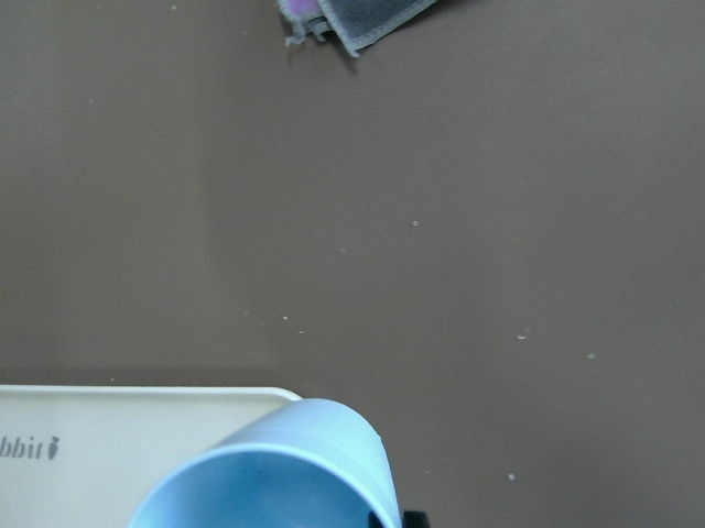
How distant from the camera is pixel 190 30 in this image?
31.4 centimetres

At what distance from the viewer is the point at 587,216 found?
0.266 meters

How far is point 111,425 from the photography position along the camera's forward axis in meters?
0.330

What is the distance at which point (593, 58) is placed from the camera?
26.4cm

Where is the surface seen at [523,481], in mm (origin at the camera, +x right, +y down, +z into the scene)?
(92, 119, 276)

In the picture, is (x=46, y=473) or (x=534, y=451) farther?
(x=46, y=473)

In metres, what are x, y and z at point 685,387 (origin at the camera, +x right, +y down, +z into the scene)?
(0.168, 0.064, 0.258)

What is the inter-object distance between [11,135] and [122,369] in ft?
0.581

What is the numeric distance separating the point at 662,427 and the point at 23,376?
39.3cm

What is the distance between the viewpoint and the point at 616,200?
0.863ft

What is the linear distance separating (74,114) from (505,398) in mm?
321

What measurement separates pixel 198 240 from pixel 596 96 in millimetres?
239

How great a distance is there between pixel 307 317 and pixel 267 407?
0.060m

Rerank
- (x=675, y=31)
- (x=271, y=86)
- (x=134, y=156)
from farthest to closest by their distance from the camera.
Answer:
(x=134, y=156) → (x=271, y=86) → (x=675, y=31)

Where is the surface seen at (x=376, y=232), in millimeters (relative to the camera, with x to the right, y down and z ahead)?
(13, -17, 291)

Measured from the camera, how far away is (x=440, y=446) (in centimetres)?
28.5

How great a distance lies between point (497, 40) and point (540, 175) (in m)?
0.077

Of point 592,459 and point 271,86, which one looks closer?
point 592,459

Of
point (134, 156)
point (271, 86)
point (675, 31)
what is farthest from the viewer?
point (134, 156)

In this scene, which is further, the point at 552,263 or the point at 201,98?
the point at 201,98

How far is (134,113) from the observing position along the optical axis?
32.4 cm

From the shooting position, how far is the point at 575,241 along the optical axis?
26.8 cm

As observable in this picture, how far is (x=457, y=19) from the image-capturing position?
279 mm
